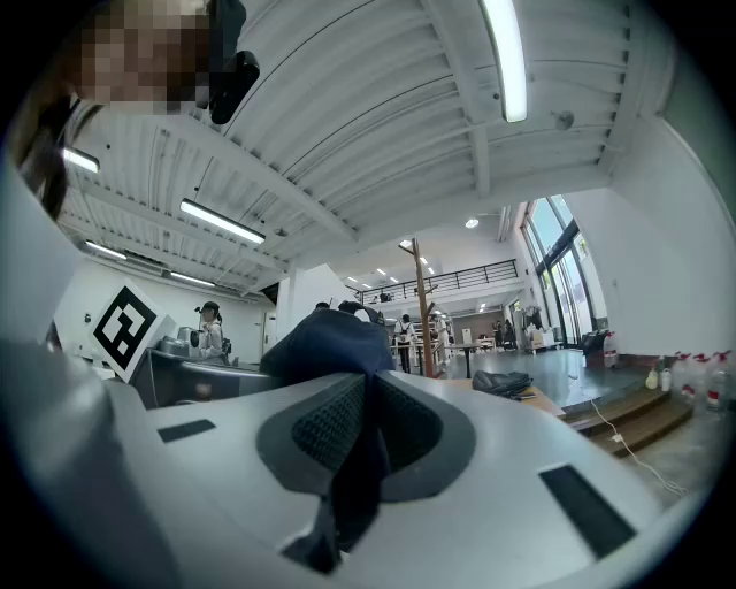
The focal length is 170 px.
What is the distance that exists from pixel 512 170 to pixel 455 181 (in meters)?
0.720

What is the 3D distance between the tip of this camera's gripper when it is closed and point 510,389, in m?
1.477

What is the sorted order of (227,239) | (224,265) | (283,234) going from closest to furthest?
1. (283,234)
2. (227,239)
3. (224,265)

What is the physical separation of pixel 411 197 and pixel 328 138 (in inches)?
48.29

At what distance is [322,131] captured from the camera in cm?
123.9

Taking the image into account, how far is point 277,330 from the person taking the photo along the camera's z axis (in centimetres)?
369.9

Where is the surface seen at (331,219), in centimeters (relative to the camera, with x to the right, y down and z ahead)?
(-52.8, -98.4, 229.6)

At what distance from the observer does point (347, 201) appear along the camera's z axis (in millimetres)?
2151

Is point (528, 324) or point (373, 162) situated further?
point (528, 324)

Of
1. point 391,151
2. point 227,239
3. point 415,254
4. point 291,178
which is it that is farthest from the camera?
point 227,239

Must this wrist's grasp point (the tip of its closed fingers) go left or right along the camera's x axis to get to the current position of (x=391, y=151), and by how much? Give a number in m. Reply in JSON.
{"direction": "right", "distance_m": 0.226}

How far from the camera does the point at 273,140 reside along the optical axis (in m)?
1.245

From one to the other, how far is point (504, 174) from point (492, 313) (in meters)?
5.979

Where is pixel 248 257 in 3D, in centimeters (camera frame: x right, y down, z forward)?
(-251.0, -67.7, 316.3)

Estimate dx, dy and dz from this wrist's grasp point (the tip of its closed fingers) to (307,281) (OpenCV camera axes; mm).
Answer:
(-1435, -248, 3795)

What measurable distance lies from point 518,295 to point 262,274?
8.535 m

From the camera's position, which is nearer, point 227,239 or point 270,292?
point 227,239

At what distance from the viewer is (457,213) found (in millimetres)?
1984

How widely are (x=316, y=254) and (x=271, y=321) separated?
3614mm

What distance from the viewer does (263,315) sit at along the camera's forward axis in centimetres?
539.7

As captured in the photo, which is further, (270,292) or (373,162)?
(270,292)

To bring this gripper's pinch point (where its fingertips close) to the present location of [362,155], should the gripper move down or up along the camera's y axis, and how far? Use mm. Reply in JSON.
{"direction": "up", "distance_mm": 1421}

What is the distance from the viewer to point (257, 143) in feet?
4.020

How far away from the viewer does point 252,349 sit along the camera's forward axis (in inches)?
195.22

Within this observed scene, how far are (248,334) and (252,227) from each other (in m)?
4.052

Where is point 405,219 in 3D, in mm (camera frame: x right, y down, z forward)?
(506, -1001, 2338)

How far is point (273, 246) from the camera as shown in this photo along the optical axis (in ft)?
10.337
